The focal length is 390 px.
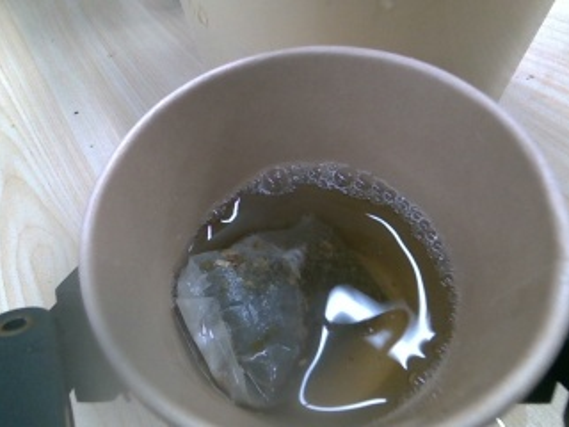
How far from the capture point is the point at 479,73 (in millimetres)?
129

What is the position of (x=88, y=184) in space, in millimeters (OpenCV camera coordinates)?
(-93, -14, 176)

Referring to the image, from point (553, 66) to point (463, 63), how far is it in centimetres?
10.2

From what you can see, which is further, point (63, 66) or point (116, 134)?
point (63, 66)

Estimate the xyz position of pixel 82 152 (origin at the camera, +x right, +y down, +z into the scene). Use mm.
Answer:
(-102, -31, 189)

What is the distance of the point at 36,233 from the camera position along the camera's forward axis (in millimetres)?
163

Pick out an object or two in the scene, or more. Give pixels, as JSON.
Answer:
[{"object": "tea bag", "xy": [258, 312]}, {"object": "cup", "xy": [454, 161]}]

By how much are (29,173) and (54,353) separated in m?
0.165

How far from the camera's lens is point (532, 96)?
17.9cm

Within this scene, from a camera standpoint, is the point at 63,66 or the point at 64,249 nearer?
the point at 64,249

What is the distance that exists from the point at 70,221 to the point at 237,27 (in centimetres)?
11.1

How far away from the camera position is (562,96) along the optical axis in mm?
177

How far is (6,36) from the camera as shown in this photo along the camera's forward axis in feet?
0.866

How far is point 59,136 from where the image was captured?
0.646ft

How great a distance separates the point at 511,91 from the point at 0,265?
238mm

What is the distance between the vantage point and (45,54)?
245 millimetres

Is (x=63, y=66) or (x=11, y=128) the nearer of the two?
(x=11, y=128)

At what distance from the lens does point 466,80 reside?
0.128 metres
